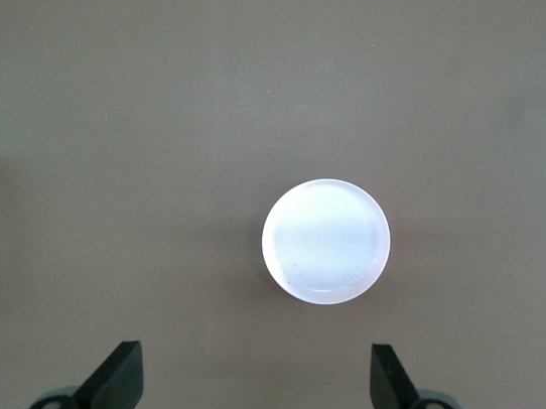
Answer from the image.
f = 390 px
- tool tip to the white plate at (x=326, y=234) along axis: 41.3 centimeters
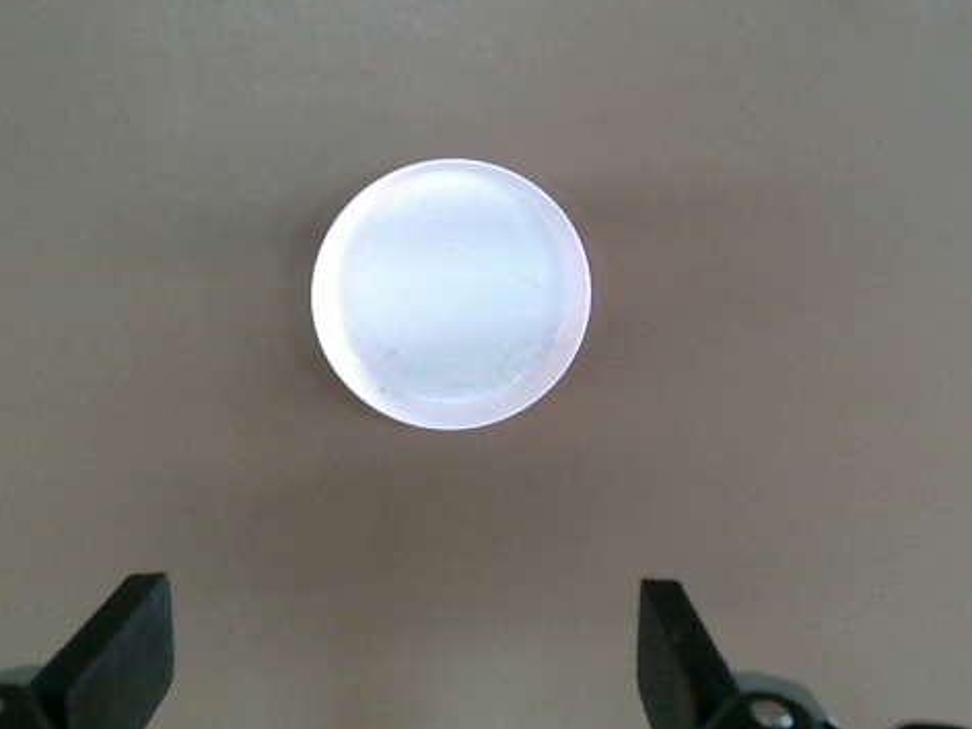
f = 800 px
- tool tip to the white plate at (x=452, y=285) along axis: 38.3 centimeters
